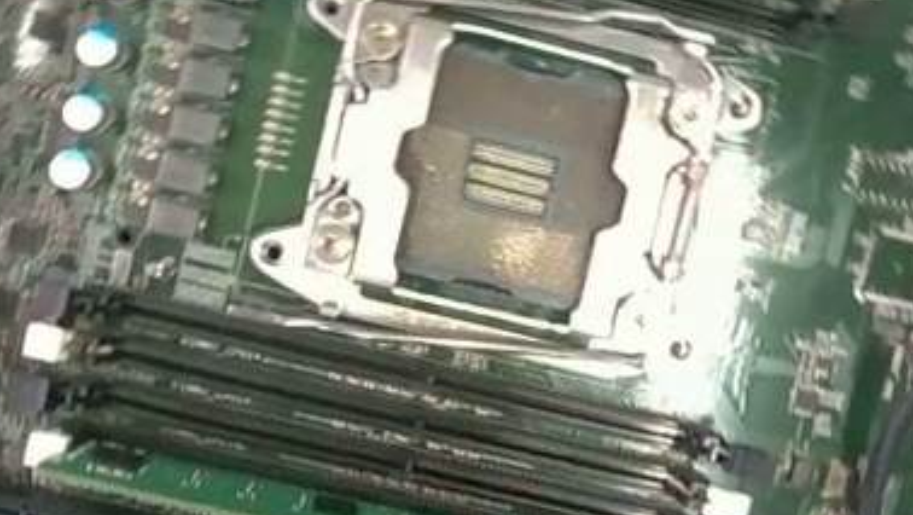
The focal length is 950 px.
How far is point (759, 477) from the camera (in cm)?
21.8
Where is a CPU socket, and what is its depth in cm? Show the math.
Position in the image: (503, 184)
Edges: (324, 132), (696, 207)
Size in pixels = √((696 - 324)² + (207 - 132)²) = 379 px
True size ≈ 8.3 cm
Distance from the camera = focal length · true size / size in pixels = 950 · 8.3 / 379 = 20.8 cm
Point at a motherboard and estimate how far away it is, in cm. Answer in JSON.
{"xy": [906, 301], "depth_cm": 21.8}
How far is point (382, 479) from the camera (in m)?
0.215
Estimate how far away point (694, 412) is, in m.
0.217
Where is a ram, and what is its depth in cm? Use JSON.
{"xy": [356, 508], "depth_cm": 20.6}
